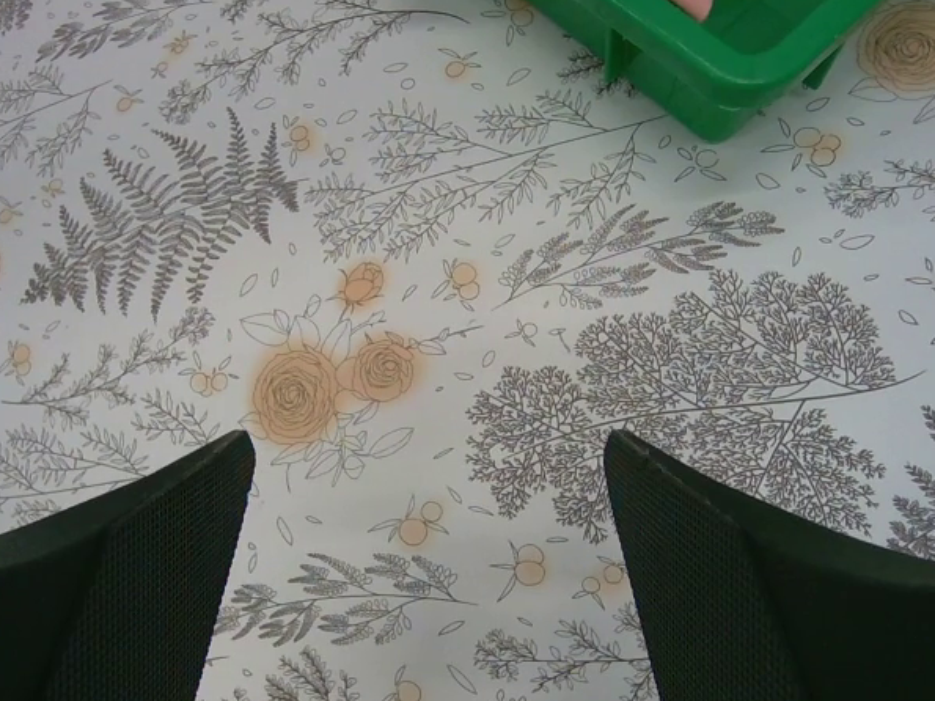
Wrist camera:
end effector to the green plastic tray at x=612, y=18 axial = 5 inches.
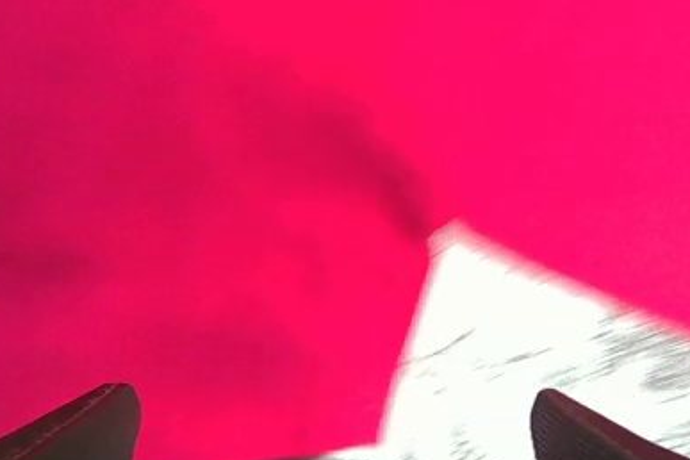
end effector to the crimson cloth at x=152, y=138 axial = 2 inches.
